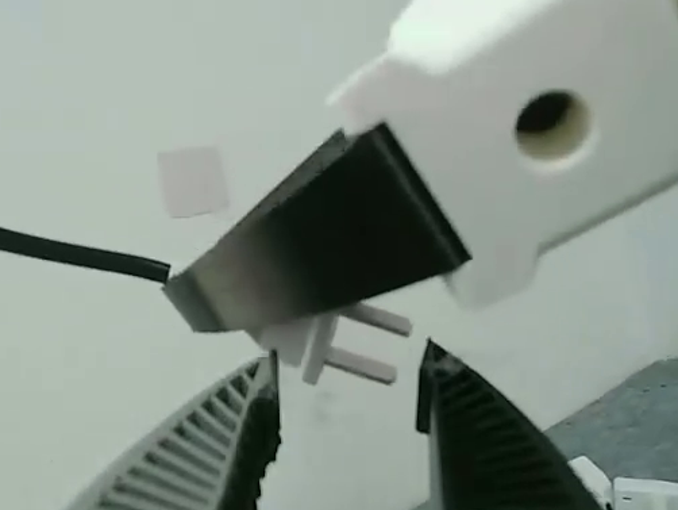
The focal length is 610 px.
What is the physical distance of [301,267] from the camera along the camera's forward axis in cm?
9.8

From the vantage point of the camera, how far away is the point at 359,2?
609mm

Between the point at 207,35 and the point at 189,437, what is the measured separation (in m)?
0.499

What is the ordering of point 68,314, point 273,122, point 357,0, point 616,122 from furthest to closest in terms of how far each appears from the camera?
1. point 357,0
2. point 273,122
3. point 68,314
4. point 616,122

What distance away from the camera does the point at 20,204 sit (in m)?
0.460

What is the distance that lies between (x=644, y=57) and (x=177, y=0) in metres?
0.520

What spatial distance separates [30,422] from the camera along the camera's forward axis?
44.7 centimetres

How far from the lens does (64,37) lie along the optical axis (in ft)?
1.586

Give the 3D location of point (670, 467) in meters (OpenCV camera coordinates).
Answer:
(0.285, 0.183, 0.523)

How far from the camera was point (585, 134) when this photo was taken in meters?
0.080

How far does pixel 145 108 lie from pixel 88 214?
0.099 m

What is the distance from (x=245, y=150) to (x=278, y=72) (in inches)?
3.27

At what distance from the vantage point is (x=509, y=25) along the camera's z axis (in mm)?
76

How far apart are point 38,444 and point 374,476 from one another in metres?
0.288

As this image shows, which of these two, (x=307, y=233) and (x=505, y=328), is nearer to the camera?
(x=307, y=233)

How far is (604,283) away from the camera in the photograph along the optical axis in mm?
736

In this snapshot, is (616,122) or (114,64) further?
(114,64)

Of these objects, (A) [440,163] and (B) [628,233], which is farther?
(B) [628,233]

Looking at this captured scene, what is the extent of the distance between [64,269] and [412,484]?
36.9cm

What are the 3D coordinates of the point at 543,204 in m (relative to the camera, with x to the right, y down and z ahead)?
(0.028, -0.007, 0.083)

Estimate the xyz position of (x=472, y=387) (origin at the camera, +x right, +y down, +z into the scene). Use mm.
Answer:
(25, 25, 116)

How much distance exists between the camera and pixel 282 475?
52.6cm

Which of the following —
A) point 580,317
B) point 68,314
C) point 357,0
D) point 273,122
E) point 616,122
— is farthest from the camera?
point 580,317
